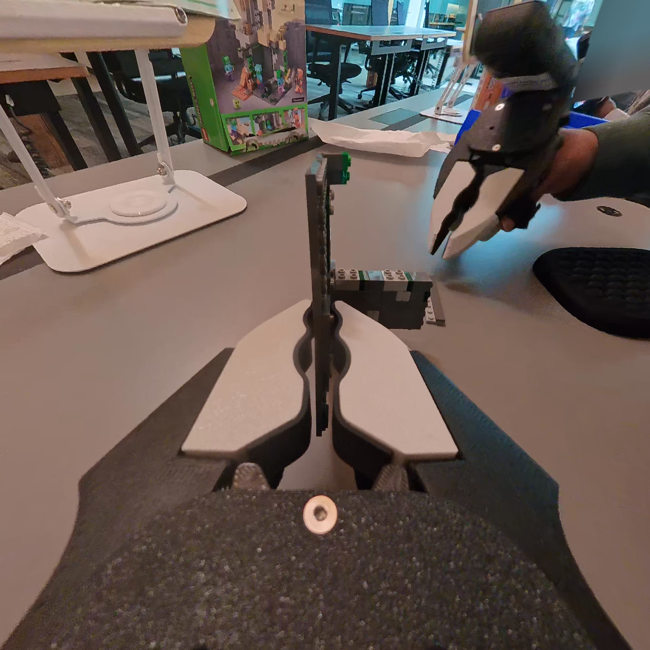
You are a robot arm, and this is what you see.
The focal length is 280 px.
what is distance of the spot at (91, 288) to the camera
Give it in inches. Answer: Approx. 10.1 inches.
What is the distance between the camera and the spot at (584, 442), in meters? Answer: Approx. 0.192 meters.
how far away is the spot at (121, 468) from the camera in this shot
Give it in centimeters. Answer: Approx. 5.9 centimeters.
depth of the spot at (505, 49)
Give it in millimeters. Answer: Approx. 191 millimeters.
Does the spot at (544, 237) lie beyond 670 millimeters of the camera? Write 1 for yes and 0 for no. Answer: 0
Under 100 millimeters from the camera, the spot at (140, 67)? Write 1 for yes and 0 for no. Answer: 0
